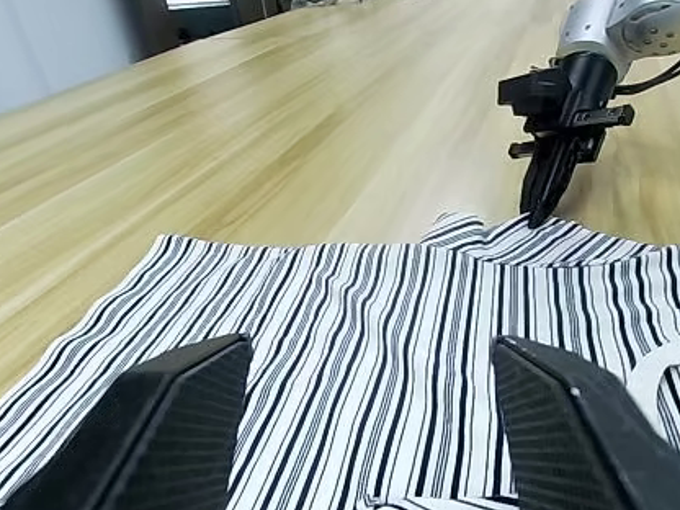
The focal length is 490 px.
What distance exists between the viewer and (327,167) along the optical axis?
0.564 m

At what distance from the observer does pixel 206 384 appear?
0.263 feet

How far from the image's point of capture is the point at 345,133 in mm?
657

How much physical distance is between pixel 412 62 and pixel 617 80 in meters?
0.592

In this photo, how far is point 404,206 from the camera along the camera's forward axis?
1.520 feet

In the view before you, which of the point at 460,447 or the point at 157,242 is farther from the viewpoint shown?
the point at 157,242

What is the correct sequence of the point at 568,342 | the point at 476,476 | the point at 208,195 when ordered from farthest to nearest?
1. the point at 208,195
2. the point at 568,342
3. the point at 476,476

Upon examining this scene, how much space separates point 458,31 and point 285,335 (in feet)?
3.514

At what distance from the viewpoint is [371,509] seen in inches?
8.11

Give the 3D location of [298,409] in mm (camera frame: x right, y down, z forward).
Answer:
(-23, 84, 264)

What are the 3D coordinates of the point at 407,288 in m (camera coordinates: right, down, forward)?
(0.048, 0.024, 0.344)

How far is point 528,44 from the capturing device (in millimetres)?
1012

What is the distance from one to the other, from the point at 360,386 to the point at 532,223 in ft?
0.682

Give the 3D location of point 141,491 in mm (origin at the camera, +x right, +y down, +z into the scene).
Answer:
(-24, 29, 60)

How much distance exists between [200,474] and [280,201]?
43.5 cm

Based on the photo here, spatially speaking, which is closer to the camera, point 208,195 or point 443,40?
point 208,195

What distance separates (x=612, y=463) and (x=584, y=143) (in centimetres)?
39.9

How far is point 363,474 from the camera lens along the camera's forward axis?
0.731ft

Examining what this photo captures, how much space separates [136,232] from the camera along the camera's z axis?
476 mm

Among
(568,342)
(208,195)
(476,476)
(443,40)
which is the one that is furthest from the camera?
(443,40)

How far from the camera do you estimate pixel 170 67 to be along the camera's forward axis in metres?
1.123

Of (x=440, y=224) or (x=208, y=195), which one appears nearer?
(x=440, y=224)

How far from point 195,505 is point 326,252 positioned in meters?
0.332
